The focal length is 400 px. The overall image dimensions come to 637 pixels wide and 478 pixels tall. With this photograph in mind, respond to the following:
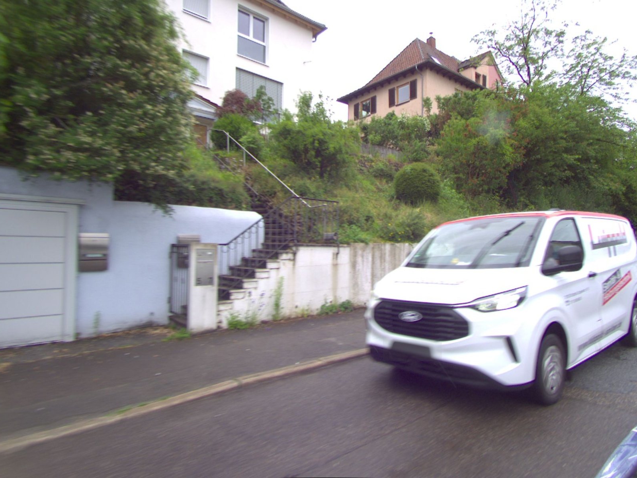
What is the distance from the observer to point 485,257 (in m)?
4.44

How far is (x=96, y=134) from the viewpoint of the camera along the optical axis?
18.8 ft

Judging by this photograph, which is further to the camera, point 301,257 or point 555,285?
point 301,257

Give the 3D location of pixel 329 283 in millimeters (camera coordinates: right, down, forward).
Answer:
(239, 906, 8429)

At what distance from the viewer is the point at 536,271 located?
3882mm

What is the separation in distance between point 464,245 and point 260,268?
11.8ft

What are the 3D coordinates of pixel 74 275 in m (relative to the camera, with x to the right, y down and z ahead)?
(-3.94, 0.57, 6.49)

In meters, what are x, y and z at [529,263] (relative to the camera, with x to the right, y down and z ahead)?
(2.16, 0.25, 3.99)

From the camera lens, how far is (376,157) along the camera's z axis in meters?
15.3

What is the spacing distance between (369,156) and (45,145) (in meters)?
11.0

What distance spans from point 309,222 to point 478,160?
791 centimetres

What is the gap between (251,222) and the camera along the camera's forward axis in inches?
334

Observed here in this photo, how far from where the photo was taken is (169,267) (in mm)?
7527

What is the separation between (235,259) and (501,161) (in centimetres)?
1008

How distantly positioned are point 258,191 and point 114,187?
4.37 metres

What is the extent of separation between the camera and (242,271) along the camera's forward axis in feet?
25.7

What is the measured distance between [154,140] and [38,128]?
5.56 feet

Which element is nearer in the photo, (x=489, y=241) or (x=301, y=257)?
(x=489, y=241)

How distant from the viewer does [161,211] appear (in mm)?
7441

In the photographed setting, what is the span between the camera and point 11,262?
5993mm

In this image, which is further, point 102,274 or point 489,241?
point 102,274

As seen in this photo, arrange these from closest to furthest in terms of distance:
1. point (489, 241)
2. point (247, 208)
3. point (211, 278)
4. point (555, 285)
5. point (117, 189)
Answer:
point (555, 285), point (489, 241), point (117, 189), point (211, 278), point (247, 208)

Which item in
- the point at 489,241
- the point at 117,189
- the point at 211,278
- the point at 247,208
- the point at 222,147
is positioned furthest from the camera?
the point at 222,147
